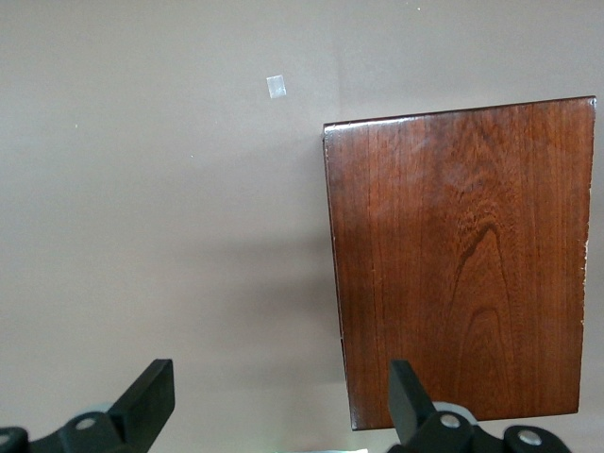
### From the camera, how far is pixel 570,21?
513 millimeters

### Estimate depth: pixel 55,405.
659 millimeters

### Distance of pixel 353,177 from the lens?
358 millimeters

### camera to pixel 400,87 distance pls
536 millimeters

### How far away does pixel 242,341 sit from the point where this was shot?
625 millimeters

### what is distance of pixel 251,428 to the camera
661 millimeters

